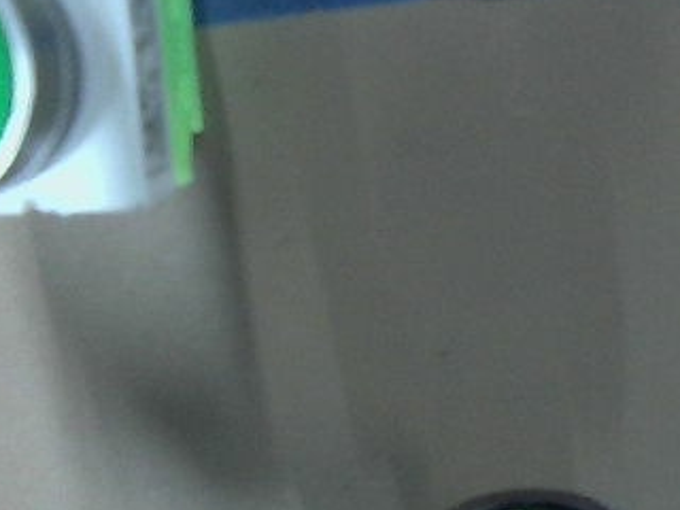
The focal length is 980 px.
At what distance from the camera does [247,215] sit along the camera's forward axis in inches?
6.14

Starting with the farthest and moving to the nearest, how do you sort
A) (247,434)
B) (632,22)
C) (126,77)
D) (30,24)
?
(247,434)
(632,22)
(126,77)
(30,24)

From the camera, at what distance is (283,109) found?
15.2 cm

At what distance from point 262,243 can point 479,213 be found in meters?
0.034

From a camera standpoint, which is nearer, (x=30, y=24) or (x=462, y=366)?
(x=30, y=24)

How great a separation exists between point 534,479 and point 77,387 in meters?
0.077

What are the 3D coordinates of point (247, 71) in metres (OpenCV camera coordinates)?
(-0.014, -0.028, 0.151)

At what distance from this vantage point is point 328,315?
0.520ft

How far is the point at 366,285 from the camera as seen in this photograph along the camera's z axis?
15.7 centimetres

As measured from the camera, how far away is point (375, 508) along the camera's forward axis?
166 millimetres

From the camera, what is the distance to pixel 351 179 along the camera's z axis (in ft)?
0.503

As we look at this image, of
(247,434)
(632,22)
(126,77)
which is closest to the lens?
(126,77)

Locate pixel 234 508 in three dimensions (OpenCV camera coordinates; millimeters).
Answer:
(-18, 43, 168)

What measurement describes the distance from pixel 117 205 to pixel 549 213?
0.217 ft

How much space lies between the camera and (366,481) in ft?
0.541

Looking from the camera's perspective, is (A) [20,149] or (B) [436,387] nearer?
(A) [20,149]

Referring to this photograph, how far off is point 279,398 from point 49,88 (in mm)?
77

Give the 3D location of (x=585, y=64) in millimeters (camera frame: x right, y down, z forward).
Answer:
(37, -29, 146)

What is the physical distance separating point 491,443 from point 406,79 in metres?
0.061

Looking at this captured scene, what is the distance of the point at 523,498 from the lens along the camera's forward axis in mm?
145

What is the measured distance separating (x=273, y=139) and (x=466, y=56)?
0.105ft

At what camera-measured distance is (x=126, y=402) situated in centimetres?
16.5

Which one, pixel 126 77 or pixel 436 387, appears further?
pixel 436 387
